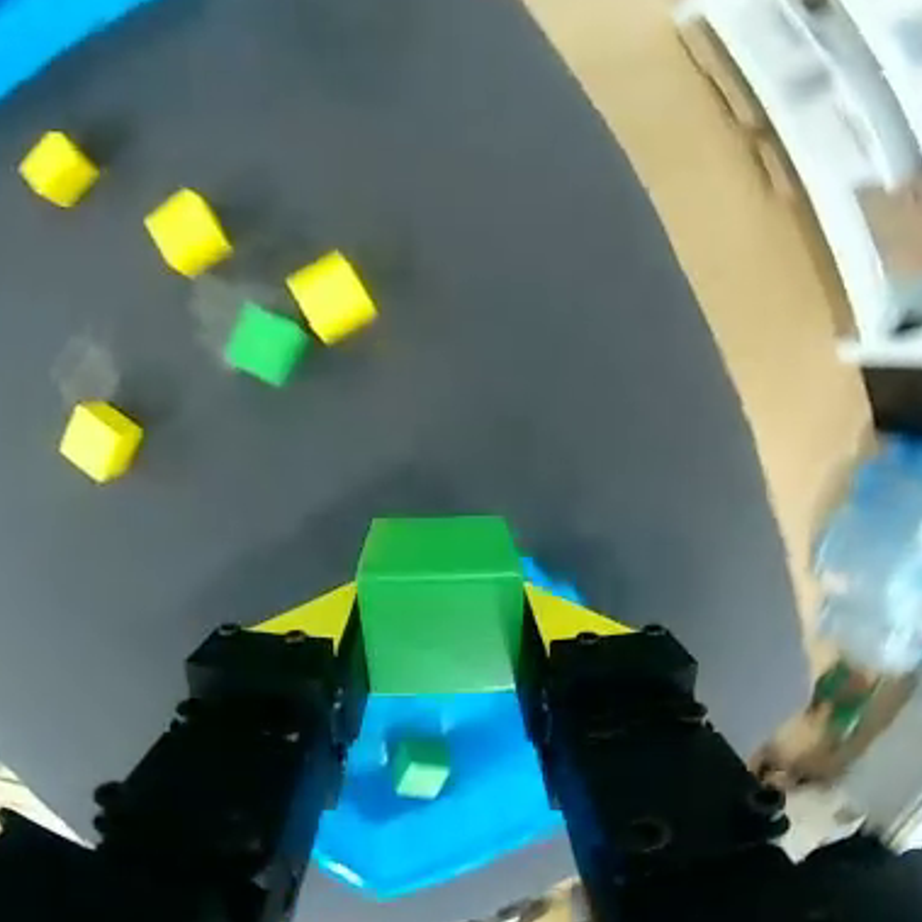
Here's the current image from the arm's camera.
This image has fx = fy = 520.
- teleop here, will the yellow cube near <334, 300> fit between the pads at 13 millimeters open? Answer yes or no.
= no
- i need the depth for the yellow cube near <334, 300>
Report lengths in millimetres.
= 235
